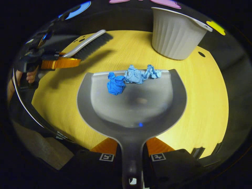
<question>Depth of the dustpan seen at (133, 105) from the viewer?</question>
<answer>16.2 cm</answer>
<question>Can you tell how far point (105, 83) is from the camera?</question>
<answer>17.9 cm</answer>
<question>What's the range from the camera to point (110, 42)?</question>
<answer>32.4 cm</answer>
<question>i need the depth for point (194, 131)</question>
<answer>15.6 cm</answer>
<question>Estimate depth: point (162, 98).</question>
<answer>15.7 cm</answer>
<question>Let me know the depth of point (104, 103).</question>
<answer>16.6 cm</answer>
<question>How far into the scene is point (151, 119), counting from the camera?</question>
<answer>14.7 cm</answer>
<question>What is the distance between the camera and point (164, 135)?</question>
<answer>17.0 cm</answer>
